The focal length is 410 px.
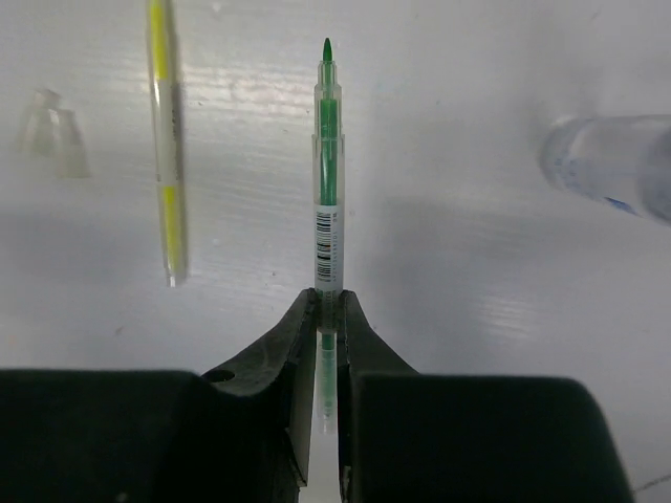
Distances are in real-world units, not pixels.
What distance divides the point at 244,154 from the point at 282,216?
35mm

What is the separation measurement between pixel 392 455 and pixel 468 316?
0.192m

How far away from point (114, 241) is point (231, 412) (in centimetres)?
21.1

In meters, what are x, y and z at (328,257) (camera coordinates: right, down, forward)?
(-0.005, 0.003, 0.139)

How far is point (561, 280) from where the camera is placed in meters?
0.201

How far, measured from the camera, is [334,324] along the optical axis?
110 millimetres

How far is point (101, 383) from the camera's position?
0.110 feet

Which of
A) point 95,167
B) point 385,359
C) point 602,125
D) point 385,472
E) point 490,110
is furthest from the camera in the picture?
point 95,167

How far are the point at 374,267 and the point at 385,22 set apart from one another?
112 mm

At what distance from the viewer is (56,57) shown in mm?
192

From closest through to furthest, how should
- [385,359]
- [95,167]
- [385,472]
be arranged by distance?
[385,472] < [385,359] < [95,167]

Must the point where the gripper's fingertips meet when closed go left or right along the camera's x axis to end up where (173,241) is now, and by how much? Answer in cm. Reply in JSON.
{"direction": "left", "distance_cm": 8.3}

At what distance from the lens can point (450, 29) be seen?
0.175 m

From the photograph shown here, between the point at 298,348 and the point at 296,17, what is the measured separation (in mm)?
151

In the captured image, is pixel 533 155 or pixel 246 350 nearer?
pixel 246 350

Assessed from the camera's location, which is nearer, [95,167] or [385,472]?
[385,472]

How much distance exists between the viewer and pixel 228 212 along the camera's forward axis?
20.6 cm

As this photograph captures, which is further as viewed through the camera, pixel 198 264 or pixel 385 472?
pixel 198 264

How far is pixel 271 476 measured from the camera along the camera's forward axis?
5.7cm

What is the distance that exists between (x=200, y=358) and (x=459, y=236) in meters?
0.157

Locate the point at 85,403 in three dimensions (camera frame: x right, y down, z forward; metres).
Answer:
(-0.021, 0.012, 0.032)

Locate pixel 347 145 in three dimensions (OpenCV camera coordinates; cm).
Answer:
(0.1, -4.8, 19.2)

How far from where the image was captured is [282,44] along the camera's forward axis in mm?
182

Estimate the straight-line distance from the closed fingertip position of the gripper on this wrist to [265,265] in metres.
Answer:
0.073

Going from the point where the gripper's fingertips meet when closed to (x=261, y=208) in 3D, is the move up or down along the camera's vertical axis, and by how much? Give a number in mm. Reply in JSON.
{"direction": "up", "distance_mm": 39}

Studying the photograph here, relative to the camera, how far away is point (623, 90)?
0.575 feet

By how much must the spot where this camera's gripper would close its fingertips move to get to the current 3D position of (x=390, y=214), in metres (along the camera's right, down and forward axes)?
(0.028, -0.036, 0.050)
